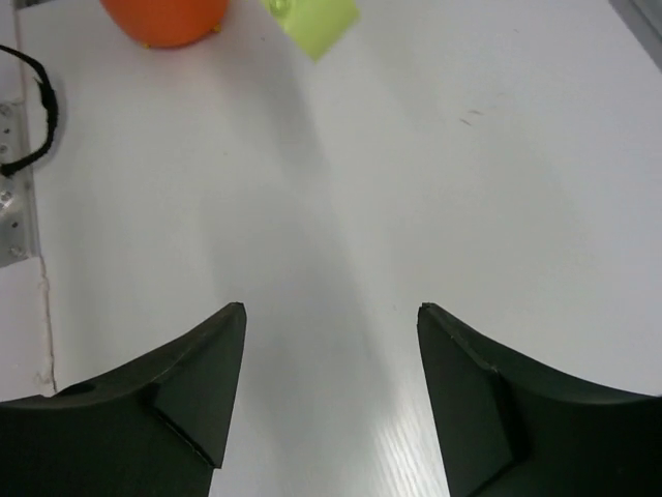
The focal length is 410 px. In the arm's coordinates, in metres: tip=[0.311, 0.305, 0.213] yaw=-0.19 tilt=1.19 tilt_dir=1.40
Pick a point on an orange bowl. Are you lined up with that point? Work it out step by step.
Orange bowl: at (157, 23)
Where the gripper would land if lowered vertically: (345, 362)
Error right in the image ≈ -0.198 m
Error up in the image ≈ 0.355 m
Image right, in the arm's axes = (cos(yaw), sin(yaw)) = (cos(-0.19), sin(-0.19)) = (0.982, -0.189)
Image up, in the arm's axes = (-sin(yaw), cos(yaw)) = (0.189, 0.982)
Move = error right × image right + error up × image up = -0.198 × (0.982, -0.189) + 0.355 × (0.189, 0.982) = (-0.127, 0.386) m
Goal = tip + move = (0.311, 0.305) + (-0.127, 0.386) = (0.184, 0.691) m
Length of the move = √((-0.127)² + 0.386²) = 0.406 m
Lined up (within 0.02 m)? 0.406 ≥ 0.02, so no
